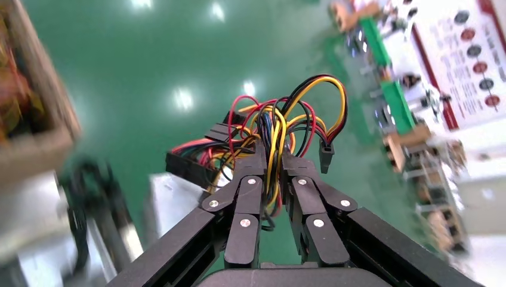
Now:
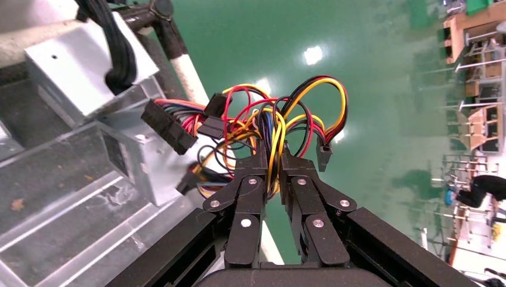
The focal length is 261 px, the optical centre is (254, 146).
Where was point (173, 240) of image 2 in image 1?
on the gripper
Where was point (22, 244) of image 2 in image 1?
out of view
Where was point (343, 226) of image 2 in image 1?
on the gripper
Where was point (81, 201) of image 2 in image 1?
out of view
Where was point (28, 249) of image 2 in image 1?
out of view
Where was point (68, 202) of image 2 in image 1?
out of view
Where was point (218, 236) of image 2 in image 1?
on the gripper
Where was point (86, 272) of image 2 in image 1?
out of view
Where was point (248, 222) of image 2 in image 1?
on the gripper
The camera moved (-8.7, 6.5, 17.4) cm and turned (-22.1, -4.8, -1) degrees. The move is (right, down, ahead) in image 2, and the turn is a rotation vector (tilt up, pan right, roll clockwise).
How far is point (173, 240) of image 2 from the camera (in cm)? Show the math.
In image 1: it moves with the camera, so can't triangulate
Depth by eye ≈ 8.4 cm
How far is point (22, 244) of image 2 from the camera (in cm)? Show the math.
In image 1: out of view, so can't triangulate
Depth by eye ≈ 27.0 cm
